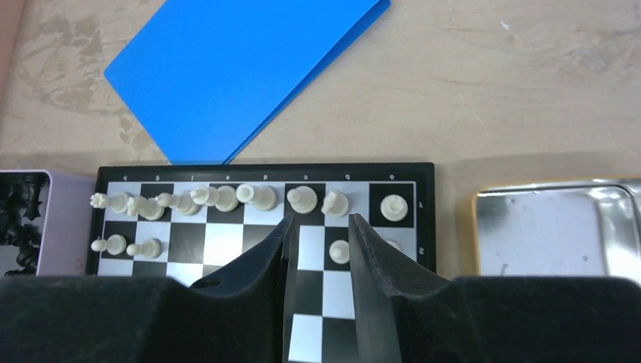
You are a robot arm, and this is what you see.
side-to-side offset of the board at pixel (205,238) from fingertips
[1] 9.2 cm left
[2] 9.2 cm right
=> 1
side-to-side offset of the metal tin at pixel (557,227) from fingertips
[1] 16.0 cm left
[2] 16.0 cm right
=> 2
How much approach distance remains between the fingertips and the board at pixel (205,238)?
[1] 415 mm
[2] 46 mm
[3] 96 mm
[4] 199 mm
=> 2
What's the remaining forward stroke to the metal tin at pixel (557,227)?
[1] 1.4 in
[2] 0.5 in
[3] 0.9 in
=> 1
